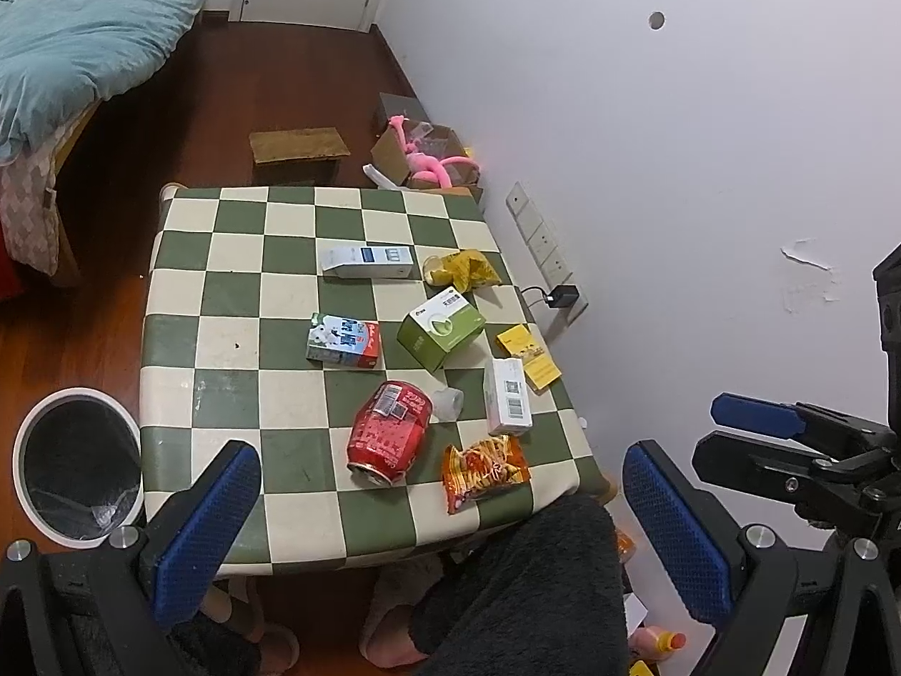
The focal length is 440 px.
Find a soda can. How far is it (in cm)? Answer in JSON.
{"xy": [389, 433], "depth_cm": 44.4}
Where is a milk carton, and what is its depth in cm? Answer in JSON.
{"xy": [343, 340], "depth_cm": 51.3}
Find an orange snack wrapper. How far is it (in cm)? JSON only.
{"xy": [484, 469], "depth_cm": 48.1}
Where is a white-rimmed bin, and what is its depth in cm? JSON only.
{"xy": [78, 469], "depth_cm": 56.6}
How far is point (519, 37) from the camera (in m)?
1.142
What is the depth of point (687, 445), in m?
0.750
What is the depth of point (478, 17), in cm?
133.5
